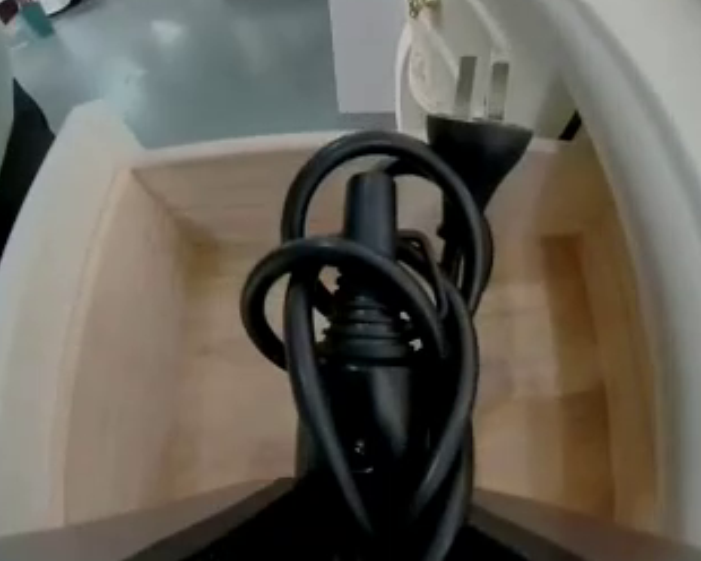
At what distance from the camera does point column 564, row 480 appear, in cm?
around 14.1 cm

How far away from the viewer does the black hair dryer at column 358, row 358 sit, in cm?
around 8.9 cm

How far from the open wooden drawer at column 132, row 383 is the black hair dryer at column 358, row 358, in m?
around 0.128 m

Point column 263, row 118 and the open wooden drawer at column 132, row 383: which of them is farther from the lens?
point column 263, row 118

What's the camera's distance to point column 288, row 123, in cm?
around 118.0 cm

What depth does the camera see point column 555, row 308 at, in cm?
around 17.8 cm

